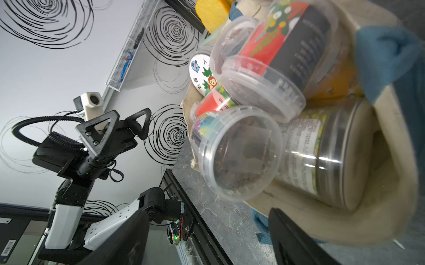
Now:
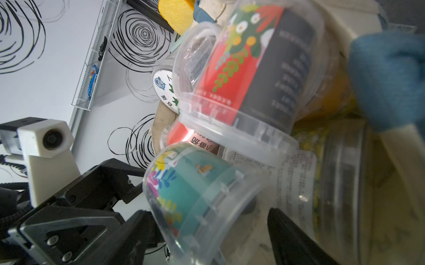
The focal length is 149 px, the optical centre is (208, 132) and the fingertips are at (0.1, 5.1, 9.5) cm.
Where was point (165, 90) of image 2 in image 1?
[198, 73]
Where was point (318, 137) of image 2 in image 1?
[324, 110]
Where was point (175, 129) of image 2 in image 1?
[204, 102]
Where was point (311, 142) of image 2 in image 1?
[318, 114]
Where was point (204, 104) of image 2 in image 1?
[243, 63]
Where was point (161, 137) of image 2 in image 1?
[191, 110]
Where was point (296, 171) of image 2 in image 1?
[303, 132]
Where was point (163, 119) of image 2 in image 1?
[192, 98]
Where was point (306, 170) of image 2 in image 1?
[312, 131]
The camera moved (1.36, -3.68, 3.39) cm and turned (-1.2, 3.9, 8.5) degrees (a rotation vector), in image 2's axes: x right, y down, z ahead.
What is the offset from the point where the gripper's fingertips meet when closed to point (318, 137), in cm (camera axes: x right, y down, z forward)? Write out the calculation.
Same point in image 1: (324, 110)
Lens distortion: small
Without the rotation = (324, 110) rotated by (1.2, -3.9, -8.5) degrees = (305, 92)
Parallax in y = 92 - 137 = -45 px
Pixels from centre = 92 - 132 = -40 px
Depth = (focal length · move down - pixels from centre · move ahead) / parallax = (149 · (-3.68) - (-40) · 3.39) / (-45) = (-548.32 - (-135.6)) / (-45) = -412.72 / (-45) = 9.2 cm
Right of the camera = (x - centre x) · depth / focal length = (318 - 208) · 9.2 / 149 = 6.8 cm
Down from the camera = (y - centre y) · depth / focal length = (137 - 132) · 9.2 / 149 = 0.3 cm
From the fingertips = (right, down, depth) - fingertips = (6.8, 0.3, 9.2) - (0.1, 5.1, 9.5) = (6.7, -4.8, -0.3) cm
If I closed now, would that point be between the fingertips? no
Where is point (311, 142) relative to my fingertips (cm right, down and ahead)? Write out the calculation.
Same point in image 1: (318, 114)
Lens distortion: small
Without the rotation = (318, 114) rotated by (1.2, -3.9, -8.5) degrees = (300, 97)
Parallax in y = 97 - 142 = -45 px
Pixels from centre = 97 - 132 = -35 px
Depth = (focal length · move down - pixels from centre · move ahead) / parallax = (149 · (-3.68) - (-35) · 3.39) / (-45) = (-548.32 - (-118.65)) / (-45) = -429.67 / (-45) = 9.5 cm
Right of the camera = (x - centre x) · depth / focal length = (311 - 208) · 9.5 / 149 = 6.6 cm
Down from the camera = (y - centre y) · depth / focal length = (142 - 132) · 9.5 / 149 = 0.6 cm
From the fingertips = (right, down, depth) - fingertips = (6.6, 0.6, 9.5) - (0.1, 5.1, 9.5) = (6.5, -4.5, 0.0) cm
If I closed now, would that point be between the fingertips? no
